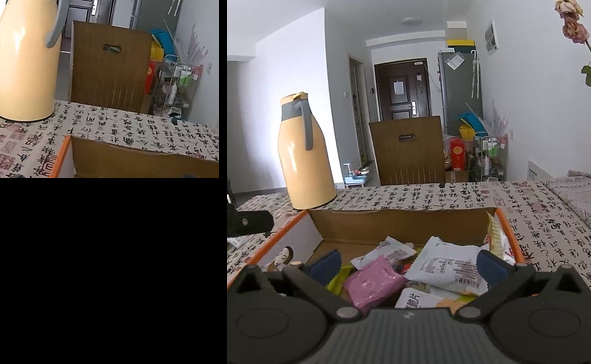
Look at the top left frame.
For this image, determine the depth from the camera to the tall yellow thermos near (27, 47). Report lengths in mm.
423mm
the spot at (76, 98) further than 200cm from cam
no
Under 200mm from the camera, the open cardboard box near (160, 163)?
no
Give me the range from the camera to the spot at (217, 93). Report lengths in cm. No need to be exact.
164cm
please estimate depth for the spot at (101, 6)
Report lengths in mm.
4545mm
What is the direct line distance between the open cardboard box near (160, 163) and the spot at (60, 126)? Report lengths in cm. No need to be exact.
23cm
